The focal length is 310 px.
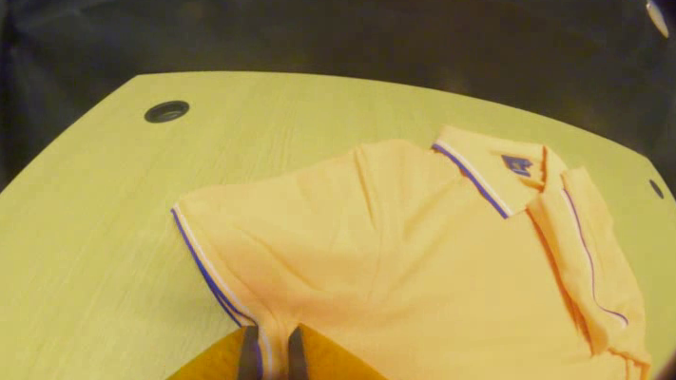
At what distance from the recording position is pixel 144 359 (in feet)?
0.380

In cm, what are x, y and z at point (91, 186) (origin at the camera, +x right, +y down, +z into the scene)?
(-21.3, -0.5, 20.2)

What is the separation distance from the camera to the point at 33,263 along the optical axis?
13.4 centimetres

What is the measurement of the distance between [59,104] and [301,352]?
714mm

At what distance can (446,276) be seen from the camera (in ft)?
0.614

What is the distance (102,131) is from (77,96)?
1.057ft

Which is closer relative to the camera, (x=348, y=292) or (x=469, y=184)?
(x=348, y=292)

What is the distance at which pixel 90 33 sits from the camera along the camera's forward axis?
1.081 ft

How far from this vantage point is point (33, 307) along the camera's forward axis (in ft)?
0.364

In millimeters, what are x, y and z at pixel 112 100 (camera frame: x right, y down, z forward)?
(-312, -153, 328)

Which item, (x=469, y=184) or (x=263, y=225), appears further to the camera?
(x=469, y=184)

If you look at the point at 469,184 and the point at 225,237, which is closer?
the point at 225,237

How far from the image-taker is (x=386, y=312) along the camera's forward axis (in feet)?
0.537

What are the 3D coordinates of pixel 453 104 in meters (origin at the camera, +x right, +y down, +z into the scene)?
(0.167, -0.133, 0.391)

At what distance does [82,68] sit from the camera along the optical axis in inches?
14.83

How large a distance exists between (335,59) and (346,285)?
0.365m

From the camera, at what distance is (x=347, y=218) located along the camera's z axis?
0.206 m

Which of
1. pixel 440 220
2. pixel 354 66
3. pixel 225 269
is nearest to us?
pixel 225 269

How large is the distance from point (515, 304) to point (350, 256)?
0.427 feet

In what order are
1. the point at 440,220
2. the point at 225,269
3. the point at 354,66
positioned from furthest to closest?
the point at 354,66
the point at 440,220
the point at 225,269

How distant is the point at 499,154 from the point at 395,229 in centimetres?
18.3

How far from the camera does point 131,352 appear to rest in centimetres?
11.6

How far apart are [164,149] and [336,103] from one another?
20.4 centimetres
